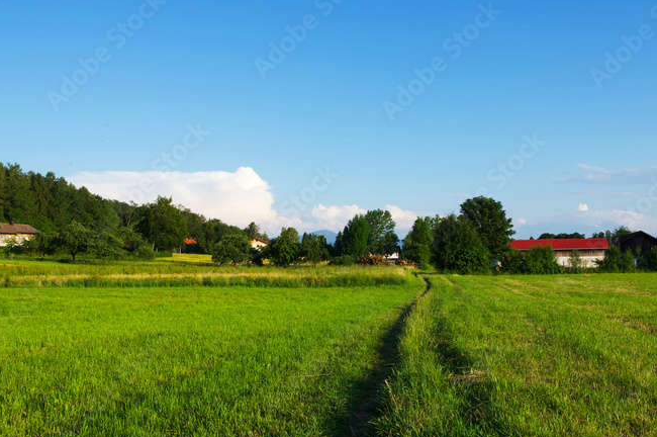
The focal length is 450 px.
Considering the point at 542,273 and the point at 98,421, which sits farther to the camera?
the point at 542,273

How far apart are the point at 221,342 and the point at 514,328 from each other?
302 inches

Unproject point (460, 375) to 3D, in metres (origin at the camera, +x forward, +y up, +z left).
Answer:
(7.19, -2.61, -2.21)

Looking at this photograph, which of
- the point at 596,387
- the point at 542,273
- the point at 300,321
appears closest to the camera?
the point at 596,387

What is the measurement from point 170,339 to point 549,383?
378 inches

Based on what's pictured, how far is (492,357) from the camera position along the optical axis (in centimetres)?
795

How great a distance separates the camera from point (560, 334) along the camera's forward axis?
398 inches

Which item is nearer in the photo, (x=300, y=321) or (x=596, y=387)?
(x=596, y=387)

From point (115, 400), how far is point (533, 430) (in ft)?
19.6

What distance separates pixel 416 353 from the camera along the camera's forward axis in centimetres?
934

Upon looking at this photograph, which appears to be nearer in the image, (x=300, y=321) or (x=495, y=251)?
(x=300, y=321)

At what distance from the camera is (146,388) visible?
7.62 meters

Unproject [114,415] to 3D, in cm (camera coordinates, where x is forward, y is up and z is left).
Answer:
(631, -265, 282)

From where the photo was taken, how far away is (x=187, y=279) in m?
40.9

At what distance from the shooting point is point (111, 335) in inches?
516

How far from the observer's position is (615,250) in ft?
219

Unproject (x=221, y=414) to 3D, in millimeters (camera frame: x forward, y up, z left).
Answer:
(6214, -2661, 1404)

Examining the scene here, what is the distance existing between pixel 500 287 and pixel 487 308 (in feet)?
63.6

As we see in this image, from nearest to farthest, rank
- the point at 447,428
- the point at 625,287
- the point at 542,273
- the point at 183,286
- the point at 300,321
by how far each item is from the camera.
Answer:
the point at 447,428 < the point at 300,321 < the point at 625,287 < the point at 183,286 < the point at 542,273

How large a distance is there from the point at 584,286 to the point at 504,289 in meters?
8.10

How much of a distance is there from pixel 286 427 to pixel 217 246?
77.5 m

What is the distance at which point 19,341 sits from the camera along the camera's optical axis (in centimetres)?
1214

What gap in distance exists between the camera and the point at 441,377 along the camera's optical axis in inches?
279
